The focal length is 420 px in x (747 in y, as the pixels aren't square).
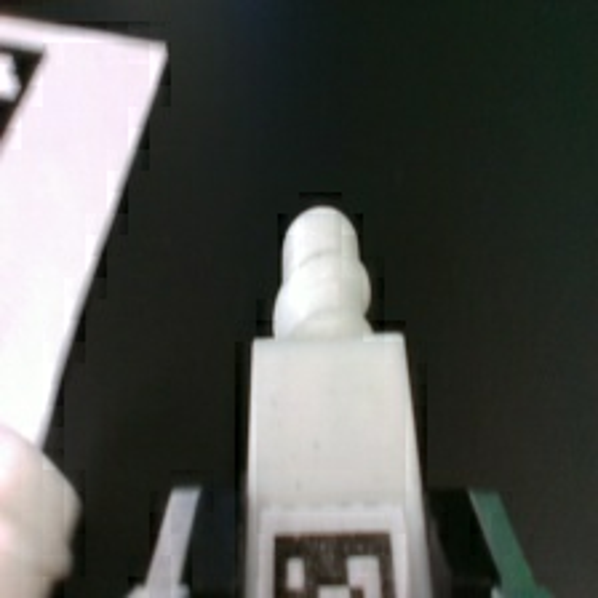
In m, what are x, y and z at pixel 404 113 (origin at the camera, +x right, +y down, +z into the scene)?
(0.039, -0.040, 0.165)

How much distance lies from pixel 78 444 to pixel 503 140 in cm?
15.4

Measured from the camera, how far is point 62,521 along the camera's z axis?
9.3cm

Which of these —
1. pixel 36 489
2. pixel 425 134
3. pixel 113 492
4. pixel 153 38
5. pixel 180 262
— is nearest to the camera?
pixel 36 489

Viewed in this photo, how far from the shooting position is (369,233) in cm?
14.3

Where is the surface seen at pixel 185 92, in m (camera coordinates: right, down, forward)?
(-0.047, -0.046, 0.170)

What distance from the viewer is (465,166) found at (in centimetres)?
15.4

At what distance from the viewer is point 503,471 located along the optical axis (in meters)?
0.114

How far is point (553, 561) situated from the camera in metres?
0.106

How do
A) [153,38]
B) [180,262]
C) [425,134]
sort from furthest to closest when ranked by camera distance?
[153,38]
[425,134]
[180,262]

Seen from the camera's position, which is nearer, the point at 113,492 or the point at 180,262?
the point at 113,492

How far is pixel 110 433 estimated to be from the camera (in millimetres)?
119

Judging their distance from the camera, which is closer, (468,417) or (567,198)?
(468,417)

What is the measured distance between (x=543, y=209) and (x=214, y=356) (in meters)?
0.114

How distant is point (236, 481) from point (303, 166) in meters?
0.071

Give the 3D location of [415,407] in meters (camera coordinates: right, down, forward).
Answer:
(0.032, 0.018, 0.121)

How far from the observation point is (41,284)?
0.137 m

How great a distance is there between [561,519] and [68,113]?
0.603ft

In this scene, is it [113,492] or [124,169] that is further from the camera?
[124,169]

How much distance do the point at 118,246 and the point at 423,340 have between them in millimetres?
101

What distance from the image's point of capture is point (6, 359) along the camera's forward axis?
0.418 feet

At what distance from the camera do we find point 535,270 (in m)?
0.137

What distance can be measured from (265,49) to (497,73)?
9.6 centimetres
